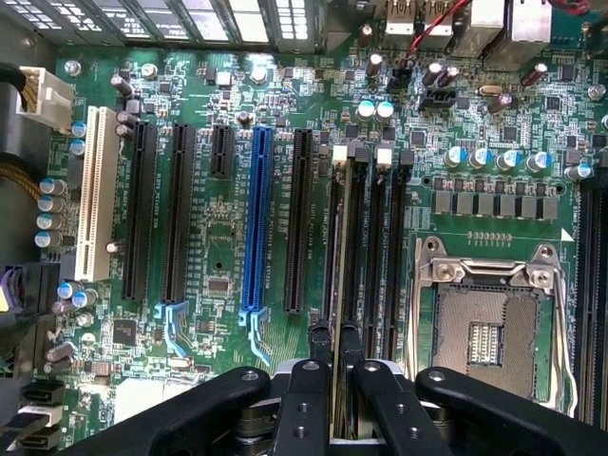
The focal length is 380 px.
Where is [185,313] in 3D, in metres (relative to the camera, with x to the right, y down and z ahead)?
(-0.060, 0.042, 0.192)

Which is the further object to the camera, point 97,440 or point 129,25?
point 129,25

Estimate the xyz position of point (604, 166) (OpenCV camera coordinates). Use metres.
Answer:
(0.146, -0.032, 0.179)

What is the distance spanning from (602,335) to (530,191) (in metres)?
0.078

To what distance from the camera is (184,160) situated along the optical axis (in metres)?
0.187

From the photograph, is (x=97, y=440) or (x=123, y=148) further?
(x=123, y=148)

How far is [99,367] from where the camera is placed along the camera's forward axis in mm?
191

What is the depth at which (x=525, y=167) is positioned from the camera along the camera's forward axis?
0.613ft

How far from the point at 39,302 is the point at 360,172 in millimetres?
169

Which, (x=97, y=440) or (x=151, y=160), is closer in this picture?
(x=97, y=440)

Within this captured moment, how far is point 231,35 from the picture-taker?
18.3 centimetres

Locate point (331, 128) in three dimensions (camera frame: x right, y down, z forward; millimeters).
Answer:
(14, -53, 192)

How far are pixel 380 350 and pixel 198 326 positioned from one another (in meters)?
0.093

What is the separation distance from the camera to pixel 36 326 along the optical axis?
0.590 feet

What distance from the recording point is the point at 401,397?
0.300ft

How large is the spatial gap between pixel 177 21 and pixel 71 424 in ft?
0.687

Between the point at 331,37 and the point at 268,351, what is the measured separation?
0.165 m

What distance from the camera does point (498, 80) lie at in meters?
0.189

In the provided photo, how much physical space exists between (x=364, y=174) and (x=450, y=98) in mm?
56

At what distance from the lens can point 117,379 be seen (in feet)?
0.632

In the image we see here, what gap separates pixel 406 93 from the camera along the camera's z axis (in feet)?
0.627
